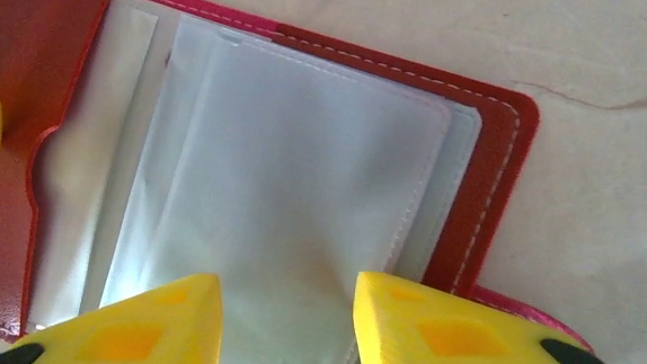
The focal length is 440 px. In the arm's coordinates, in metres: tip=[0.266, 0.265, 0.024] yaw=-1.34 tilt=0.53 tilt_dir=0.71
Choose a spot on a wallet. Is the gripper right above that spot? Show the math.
Wallet: pixel (189, 135)
Going straight down, the gripper lands at: (298, 280)
Error right in the picture ≈ -0.027 m
Error up in the picture ≈ 0.034 m
Picture right, in the arm's axes = (cos(yaw), sin(yaw)) = (cos(-1.34), sin(-1.34)) = (0.229, -0.973)
Picture up, in the arm's axes = (-sin(yaw), cos(yaw)) = (0.973, 0.229)
Move = error right × picture right + error up × picture up = -0.027 × (0.229, -0.973) + 0.034 × (0.973, 0.229) = (0.027, 0.034) m
Goal = tip + move = (0.266, 0.265) + (0.027, 0.034) = (0.293, 0.299) m
Length of the move = √(0.027² + 0.034²) = 0.043 m
Lined up (within 0.02 m)? 0.043 ≥ 0.02, so no
